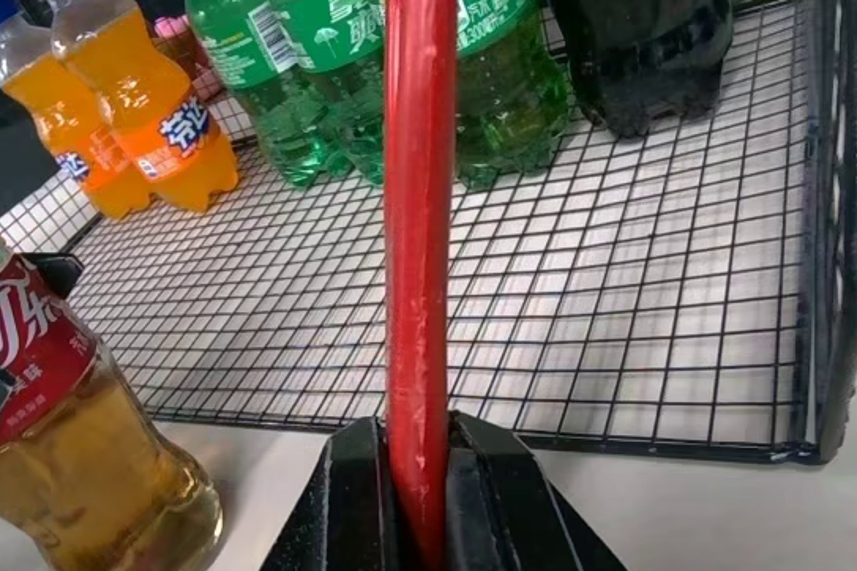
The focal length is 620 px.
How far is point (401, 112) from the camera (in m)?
0.07
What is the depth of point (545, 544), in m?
0.06
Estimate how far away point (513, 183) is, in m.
0.28
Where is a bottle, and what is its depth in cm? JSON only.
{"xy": [155, 114], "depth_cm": 37.0}
